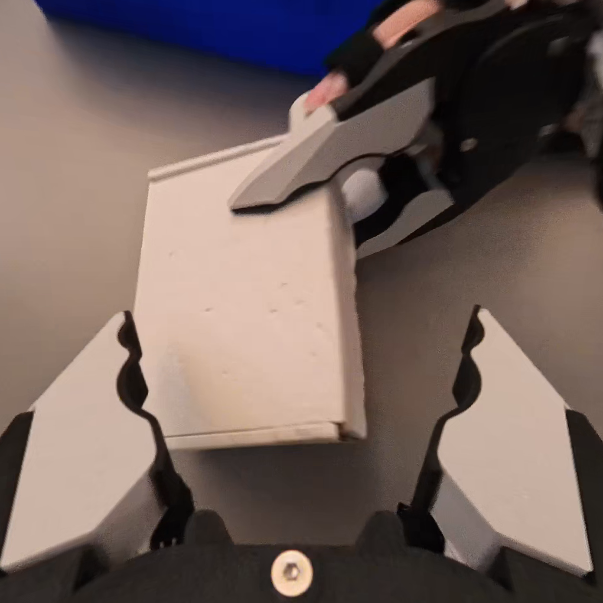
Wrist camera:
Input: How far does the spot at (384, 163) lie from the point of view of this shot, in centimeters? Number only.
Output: 22.2
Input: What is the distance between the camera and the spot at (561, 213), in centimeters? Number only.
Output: 28.8
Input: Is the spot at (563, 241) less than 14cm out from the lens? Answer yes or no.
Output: No
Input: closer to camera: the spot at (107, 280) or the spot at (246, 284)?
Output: spot at (246, 284)
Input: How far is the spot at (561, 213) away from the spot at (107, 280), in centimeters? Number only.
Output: 34.9
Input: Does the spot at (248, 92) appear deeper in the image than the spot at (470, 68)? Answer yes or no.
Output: Yes
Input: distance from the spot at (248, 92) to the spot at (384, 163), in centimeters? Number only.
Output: 14.8
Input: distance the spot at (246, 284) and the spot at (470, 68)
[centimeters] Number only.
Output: 12.9
